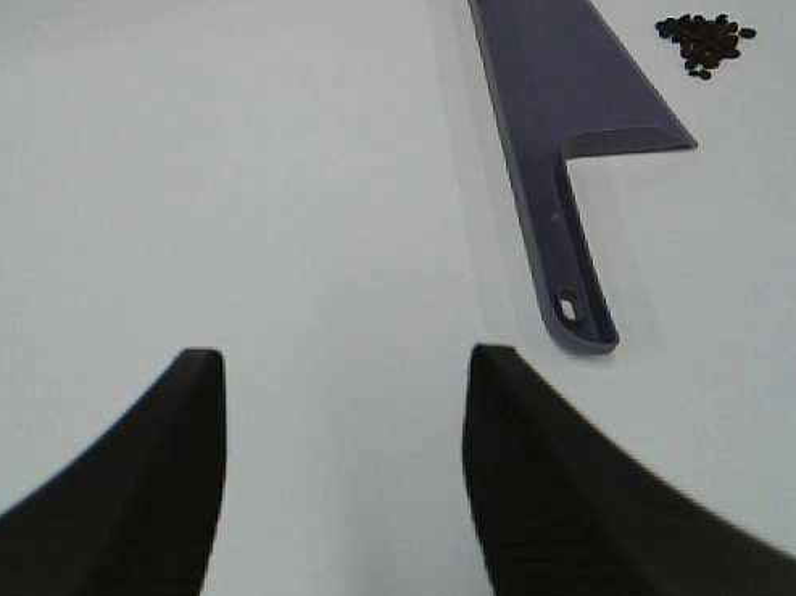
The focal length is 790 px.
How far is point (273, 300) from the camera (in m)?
0.436
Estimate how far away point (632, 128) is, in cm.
50.5
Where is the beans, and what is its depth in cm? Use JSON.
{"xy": [703, 41], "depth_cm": 55.9}
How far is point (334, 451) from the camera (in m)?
0.378
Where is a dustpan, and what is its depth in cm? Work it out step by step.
Position in the image: (563, 86)
Endpoints: (506, 161), (679, 121)
Span in the image = sqrt((679 - 506)^2 + (161 - 121)^2) = 178 px
Real span: about 11.6 cm
Distance from the camera = focal length * real span / span in the image = 790 * 11.6 / 178 = 51.5 cm
